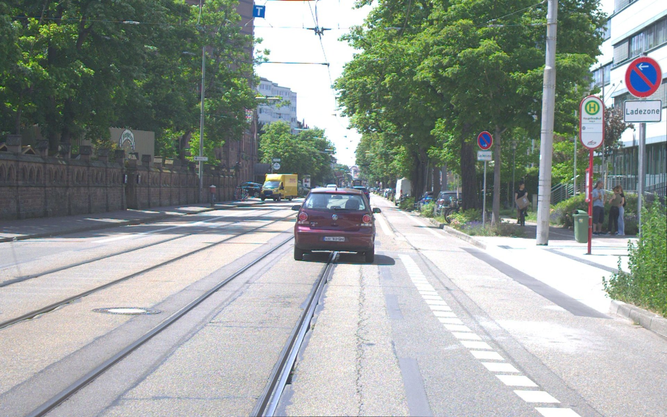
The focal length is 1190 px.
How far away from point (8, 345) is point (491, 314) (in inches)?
248

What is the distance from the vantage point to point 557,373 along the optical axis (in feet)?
33.1

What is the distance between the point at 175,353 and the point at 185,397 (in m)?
2.18

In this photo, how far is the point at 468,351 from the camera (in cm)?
1111

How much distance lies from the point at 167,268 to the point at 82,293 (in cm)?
487

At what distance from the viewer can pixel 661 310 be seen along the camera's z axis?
14.7 metres

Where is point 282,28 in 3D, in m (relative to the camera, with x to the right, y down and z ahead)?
(-1.27, -4.59, 31.34)

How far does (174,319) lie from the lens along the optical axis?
13.2 m

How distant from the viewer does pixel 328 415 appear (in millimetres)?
7952

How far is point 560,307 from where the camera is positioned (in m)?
16.3

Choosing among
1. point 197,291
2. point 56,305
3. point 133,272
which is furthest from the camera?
point 133,272

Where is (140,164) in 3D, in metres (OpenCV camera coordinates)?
(-9.81, -2.01, 61.34)

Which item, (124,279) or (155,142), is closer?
(124,279)

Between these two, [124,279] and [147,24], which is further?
[147,24]

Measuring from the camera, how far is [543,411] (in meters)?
8.23

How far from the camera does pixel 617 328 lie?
45.9 ft

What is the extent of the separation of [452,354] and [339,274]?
9479 millimetres

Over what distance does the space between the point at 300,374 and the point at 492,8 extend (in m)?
31.0

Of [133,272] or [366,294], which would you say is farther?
[133,272]

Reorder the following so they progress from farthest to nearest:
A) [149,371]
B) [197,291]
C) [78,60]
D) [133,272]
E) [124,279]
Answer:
[78,60], [133,272], [124,279], [197,291], [149,371]

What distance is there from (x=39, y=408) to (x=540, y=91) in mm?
31581

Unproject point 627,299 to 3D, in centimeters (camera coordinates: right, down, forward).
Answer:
(401, 128, 1609)

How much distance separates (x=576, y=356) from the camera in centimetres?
1123
